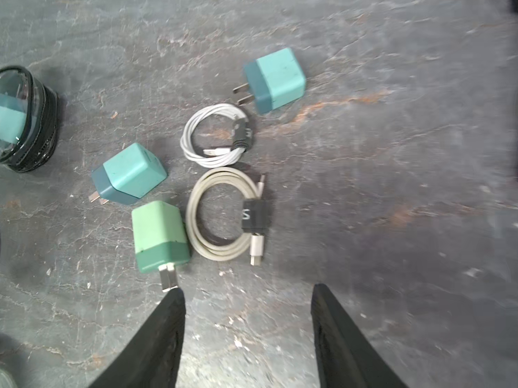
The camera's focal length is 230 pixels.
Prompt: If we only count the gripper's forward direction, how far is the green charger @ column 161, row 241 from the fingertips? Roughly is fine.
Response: 7 centimetres

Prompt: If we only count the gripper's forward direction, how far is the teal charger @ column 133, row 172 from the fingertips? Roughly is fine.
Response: 11 centimetres

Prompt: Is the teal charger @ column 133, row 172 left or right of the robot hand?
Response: left

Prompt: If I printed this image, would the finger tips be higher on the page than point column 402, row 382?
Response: yes

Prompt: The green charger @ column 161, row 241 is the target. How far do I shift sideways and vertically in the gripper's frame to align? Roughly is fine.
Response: left 6 centimetres, down 3 centimetres

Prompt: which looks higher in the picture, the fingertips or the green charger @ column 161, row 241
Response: the green charger @ column 161, row 241

